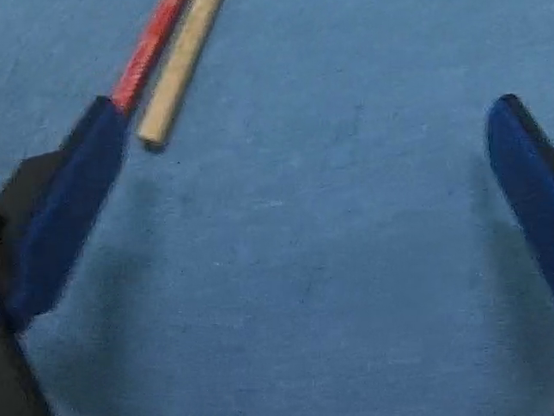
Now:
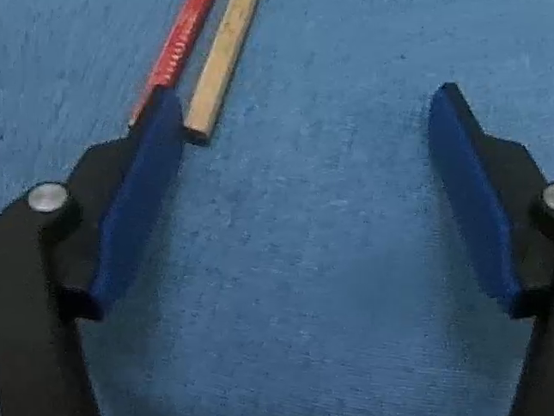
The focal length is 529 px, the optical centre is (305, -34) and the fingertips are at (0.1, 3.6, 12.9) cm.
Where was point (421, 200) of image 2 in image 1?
[352, 202]
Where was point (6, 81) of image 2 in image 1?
out of view
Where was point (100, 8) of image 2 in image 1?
[78, 35]
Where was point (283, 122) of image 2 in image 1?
[229, 131]
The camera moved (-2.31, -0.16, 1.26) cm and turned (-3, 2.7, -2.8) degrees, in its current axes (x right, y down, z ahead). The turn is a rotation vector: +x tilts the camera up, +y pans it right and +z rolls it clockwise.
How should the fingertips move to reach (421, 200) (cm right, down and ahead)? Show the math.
Match in image 1: (352, 202)
Lens distortion: noticeable, but triangulation still works here
Without the rotation = (352, 202) rotated by (3, -2.7, 2.8) degrees = (316, 170)
Parallax in x = 316 − 421 = -105 px
Pixels from centre = 316 − 305 = 11 px
Depth = (focal length × move right − pixels from centre × move ahead) ÷ parallax = (529 × (-2.31) − 11 × 1.26) ÷ (-105) = (-1221.99 − 13.86) ÷ (-105) = -1235.85 ÷ (-105) = 11.8 cm
Right of the camera ≈ 2.8 cm
Down from the camera ≈ 5.7 cm
From the fingertips = (right, down, depth) − fingertips = (2.8, 5.7, 11.8) − (0.1, 3.6, 12.9) = (2.7, 2.1, -1.1) cm
Between the fingers? maybe
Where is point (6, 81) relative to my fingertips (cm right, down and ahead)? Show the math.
Match in image 1: out of view, so can't triangulate
Depth ≈ 13.0 cm
Right of the camera ≈ -8.5 cm
Down from the camera ≈ 3.3 cm
From the fingertips = (right, down, depth) − fingertips = (-8.5, 3.3, 13.0) − (0.1, 3.6, 12.9) = (-8.6, -0.3, 0.1) cm
Between the fingers? no
